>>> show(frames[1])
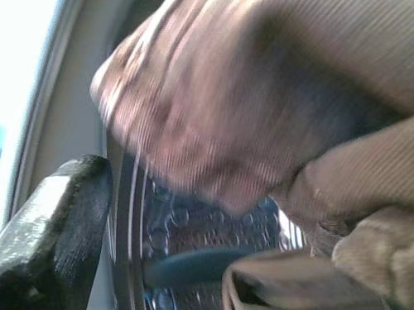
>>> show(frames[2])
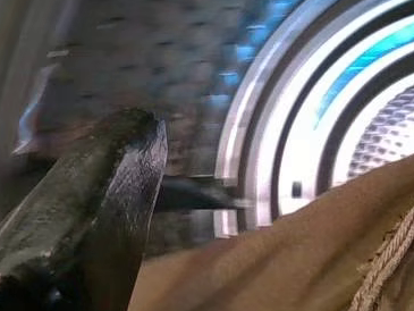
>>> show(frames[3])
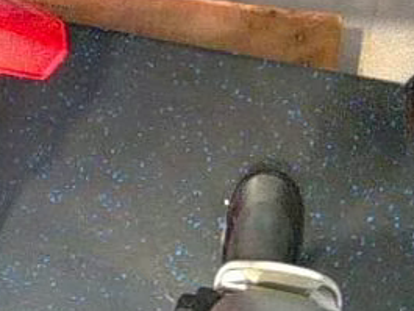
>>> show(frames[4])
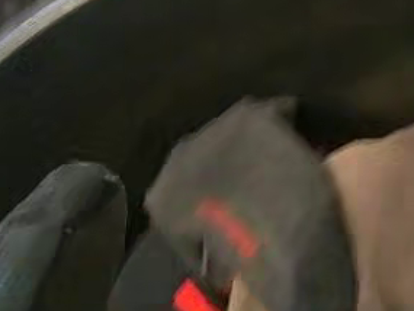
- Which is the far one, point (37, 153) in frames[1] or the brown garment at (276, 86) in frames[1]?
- Of point (37, 153) in frames[1] and the brown garment at (276, 86) in frames[1], the camera is farther from point (37, 153) in frames[1].
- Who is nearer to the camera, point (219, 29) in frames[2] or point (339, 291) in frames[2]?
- Of point (219, 29) in frames[2] and point (339, 291) in frames[2], the one in front from the camera's view is point (339, 291) in frames[2].
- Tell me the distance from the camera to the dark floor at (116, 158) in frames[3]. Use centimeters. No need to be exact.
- The depth at the dark floor at (116, 158) in frames[3] is 67 centimetres.
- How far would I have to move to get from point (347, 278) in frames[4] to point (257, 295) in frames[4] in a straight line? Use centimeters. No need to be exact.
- The estimated distance from point (257, 295) in frames[4] to point (347, 278) in frames[4] is 4 centimetres.
